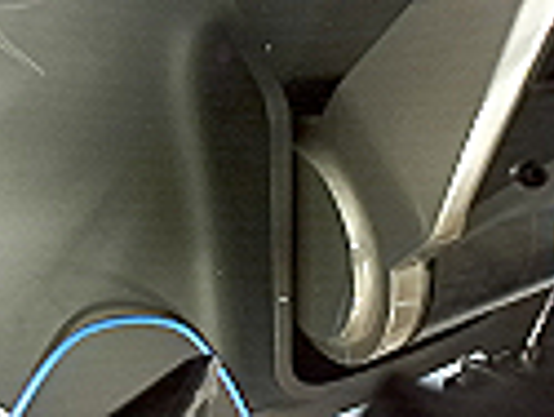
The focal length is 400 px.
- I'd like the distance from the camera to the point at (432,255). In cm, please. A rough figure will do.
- Roughly 16 cm.
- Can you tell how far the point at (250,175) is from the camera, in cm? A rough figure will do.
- Roughly 19 cm.
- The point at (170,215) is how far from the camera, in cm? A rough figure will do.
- Roughly 20 cm.
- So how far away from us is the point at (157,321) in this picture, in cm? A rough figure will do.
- Roughly 20 cm.
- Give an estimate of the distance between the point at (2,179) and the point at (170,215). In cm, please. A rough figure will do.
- Roughly 8 cm.
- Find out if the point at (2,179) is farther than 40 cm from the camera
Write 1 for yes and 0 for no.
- 0
